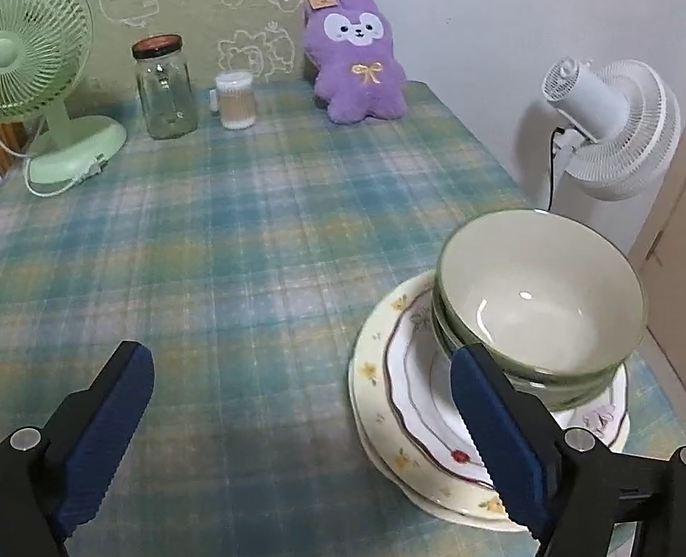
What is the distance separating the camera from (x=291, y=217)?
0.460 metres

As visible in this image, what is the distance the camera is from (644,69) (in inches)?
24.10

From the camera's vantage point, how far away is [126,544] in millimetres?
230

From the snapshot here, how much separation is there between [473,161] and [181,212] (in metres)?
0.371

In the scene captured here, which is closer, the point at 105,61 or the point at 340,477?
the point at 340,477

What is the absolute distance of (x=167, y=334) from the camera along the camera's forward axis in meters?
0.352

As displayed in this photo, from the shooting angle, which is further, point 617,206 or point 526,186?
point 617,206

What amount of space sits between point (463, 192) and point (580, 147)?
0.415 meters

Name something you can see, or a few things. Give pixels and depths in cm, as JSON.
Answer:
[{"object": "plaid table", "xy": [233, 277], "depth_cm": 40.0}]

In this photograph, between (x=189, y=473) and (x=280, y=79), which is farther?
(x=280, y=79)

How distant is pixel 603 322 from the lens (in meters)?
0.233

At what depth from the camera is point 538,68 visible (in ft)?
2.544

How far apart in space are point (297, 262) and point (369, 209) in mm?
109

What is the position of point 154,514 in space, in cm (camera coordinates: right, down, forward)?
(-12.1, 16.4, 24.8)

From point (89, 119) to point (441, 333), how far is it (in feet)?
2.087

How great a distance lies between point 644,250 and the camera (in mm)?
1206

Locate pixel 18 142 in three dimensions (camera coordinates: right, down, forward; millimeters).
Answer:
(-565, -225, 590)

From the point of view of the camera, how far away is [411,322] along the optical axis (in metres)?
0.310
